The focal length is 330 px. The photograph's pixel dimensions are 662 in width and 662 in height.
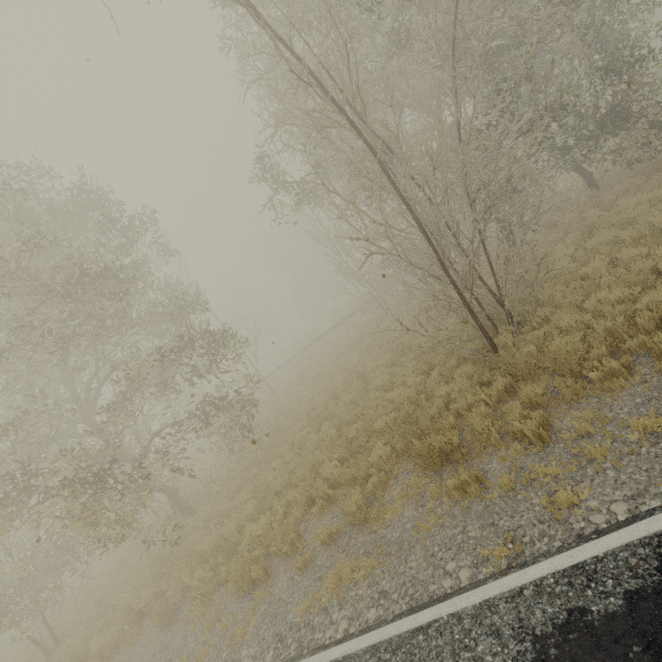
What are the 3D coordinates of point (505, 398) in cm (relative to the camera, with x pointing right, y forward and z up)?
(363, 689, -141)

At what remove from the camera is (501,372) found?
761cm

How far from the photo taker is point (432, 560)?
4809 millimetres

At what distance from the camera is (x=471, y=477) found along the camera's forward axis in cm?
541

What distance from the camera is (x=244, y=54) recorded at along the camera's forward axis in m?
7.07

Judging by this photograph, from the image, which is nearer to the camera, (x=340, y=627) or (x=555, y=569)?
(x=555, y=569)

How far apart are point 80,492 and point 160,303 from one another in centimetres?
652

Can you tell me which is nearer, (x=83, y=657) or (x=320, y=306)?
(x=83, y=657)

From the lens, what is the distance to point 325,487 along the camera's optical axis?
8062 millimetres

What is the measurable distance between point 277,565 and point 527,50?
47.9 feet

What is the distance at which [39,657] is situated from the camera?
10992 mm

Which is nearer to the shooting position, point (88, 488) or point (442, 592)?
point (442, 592)

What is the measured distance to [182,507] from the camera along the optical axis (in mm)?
13617

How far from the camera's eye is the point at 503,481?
5.02 metres

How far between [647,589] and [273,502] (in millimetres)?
8501

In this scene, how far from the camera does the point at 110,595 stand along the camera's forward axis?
11.5 m

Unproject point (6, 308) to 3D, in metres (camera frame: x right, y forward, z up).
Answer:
(-8.49, 8.66, 0.58)

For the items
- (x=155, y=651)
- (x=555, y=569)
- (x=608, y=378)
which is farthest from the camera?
(x=155, y=651)

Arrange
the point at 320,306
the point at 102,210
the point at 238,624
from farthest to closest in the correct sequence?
the point at 320,306
the point at 102,210
the point at 238,624

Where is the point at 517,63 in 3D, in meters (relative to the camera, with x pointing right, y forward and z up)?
(5.63, 9.98, 8.06)

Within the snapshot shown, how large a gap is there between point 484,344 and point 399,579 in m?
6.29

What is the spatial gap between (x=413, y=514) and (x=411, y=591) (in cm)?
133

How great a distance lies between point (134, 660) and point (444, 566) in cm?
807
